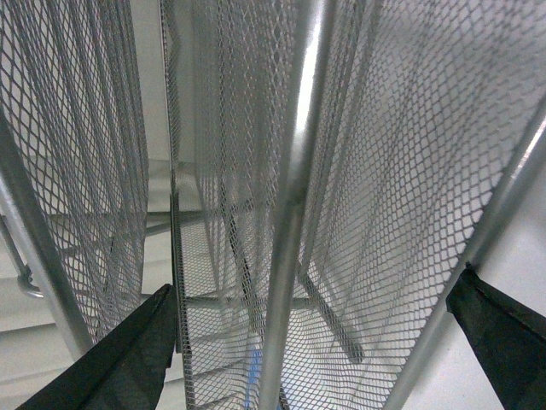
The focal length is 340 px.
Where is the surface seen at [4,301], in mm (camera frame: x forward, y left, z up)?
(430, 343, -117)

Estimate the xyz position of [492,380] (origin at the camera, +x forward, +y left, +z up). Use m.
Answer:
(0.086, -0.056, -0.044)

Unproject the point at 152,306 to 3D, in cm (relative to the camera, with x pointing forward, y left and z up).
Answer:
(8.6, 3.1, -2.5)

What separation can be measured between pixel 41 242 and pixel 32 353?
516mm

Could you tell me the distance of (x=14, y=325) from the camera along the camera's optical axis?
1.465 ft

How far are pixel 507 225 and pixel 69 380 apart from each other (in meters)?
0.108

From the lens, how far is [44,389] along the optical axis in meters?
0.063

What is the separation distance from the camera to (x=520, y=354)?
7.6 centimetres

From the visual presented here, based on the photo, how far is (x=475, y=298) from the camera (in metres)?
0.089

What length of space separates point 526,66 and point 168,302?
0.116 meters

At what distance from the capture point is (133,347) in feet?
0.244

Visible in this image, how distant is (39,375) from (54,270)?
0.550 metres

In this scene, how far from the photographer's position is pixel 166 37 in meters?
0.325

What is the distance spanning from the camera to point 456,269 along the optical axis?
9.7 centimetres

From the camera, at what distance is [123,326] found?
0.259 ft

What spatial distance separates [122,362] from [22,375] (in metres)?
0.577

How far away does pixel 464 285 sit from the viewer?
9.2 centimetres
